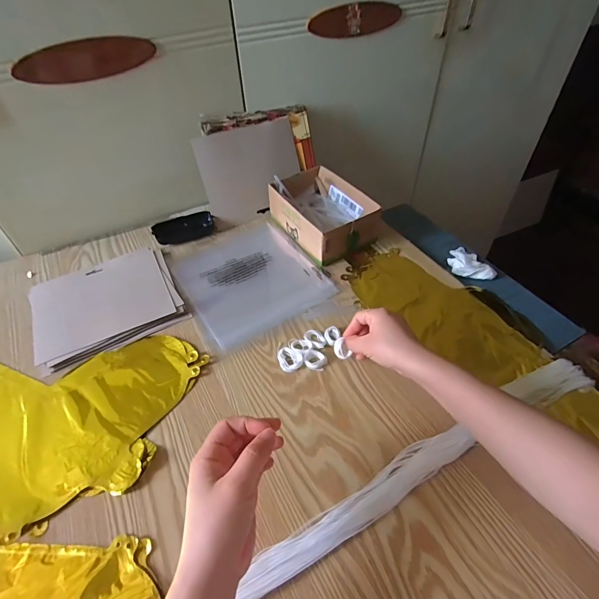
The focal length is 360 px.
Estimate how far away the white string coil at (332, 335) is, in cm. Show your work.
Endpoints: (338, 329), (326, 343)
Physical size ≈ 2.6 cm
Size in the image = sqrt((338 - 326)^2 + (343 - 329)^2) = 18 px
Distance = focal length * physical size / size in the image = 360 * 2.6 / 18 = 52.0 cm
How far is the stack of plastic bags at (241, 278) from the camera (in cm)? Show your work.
Endpoints: (192, 312), (304, 253)
Physical size ≈ 20.9 cm
Size in the image = sqrt((304 - 192)^2 + (312 - 253)^2) = 127 px
Distance = focal length * physical size / size in the image = 360 * 20.9 / 127 = 59.2 cm
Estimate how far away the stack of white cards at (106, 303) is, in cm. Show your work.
Endpoints: (33, 361), (184, 301)
Physical size ≈ 25.0 cm
Size in the image = sqrt((184 - 33)^2 + (361 - 301)^2) = 162 px
Distance = focal length * physical size / size in the image = 360 * 25.0 / 162 = 55.6 cm
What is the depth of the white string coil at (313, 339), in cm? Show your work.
Endpoints: (307, 330), (324, 347)
Physical size ≈ 3.3 cm
Size in the image = sqrt((324 - 307)^2 + (347 - 330)^2) = 24 px
Distance = focal length * physical size / size in the image = 360 * 3.3 / 24 = 49.5 cm
